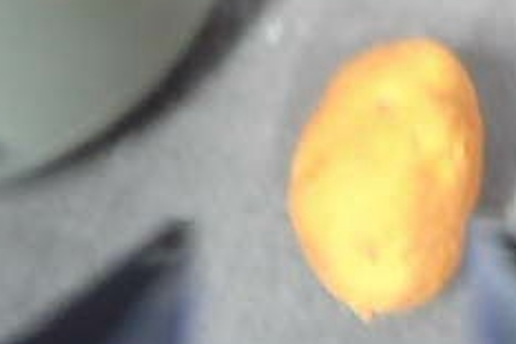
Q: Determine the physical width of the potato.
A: 6.6 cm
